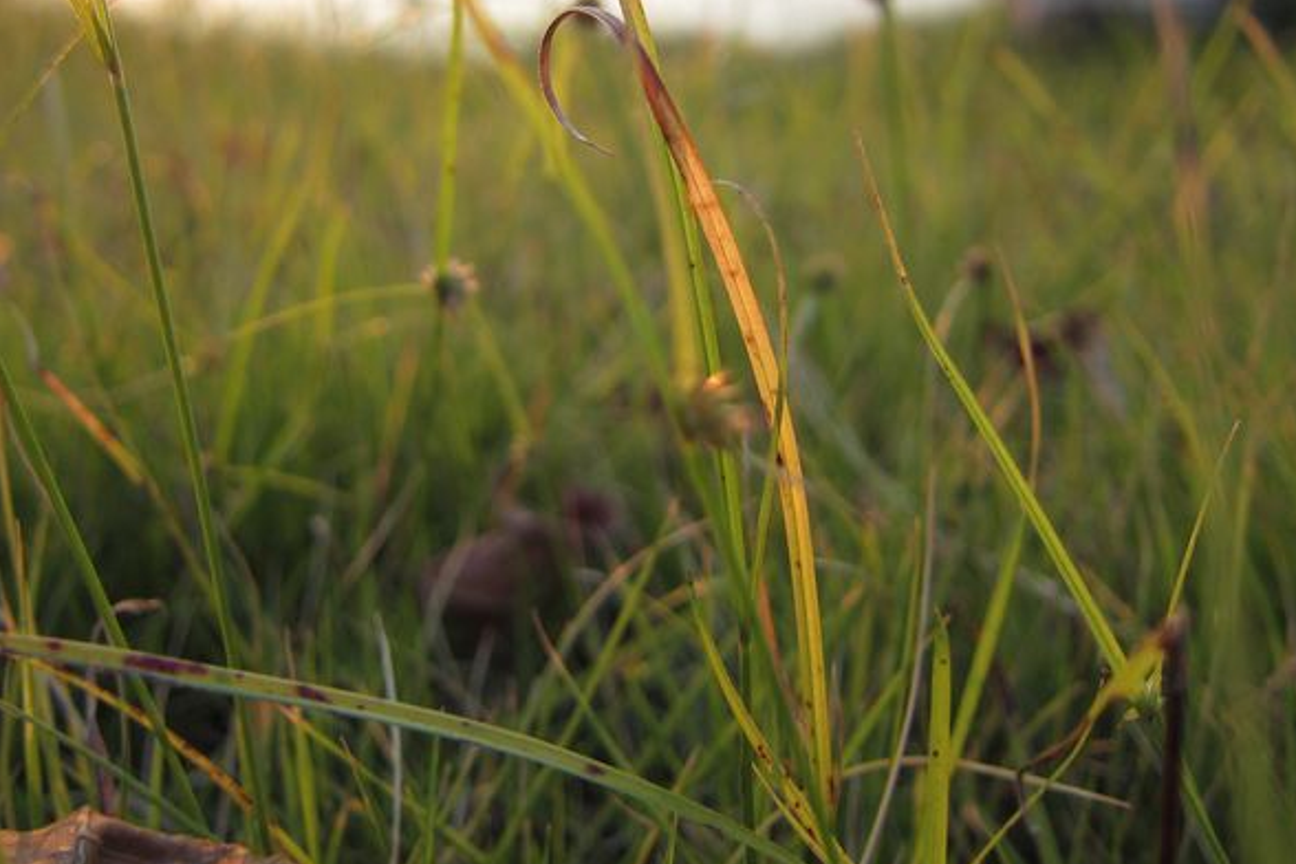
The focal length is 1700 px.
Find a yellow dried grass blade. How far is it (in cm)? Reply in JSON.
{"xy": [763, 384], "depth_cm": 22.7}
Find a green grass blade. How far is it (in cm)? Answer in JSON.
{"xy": [997, 441], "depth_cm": 22.4}
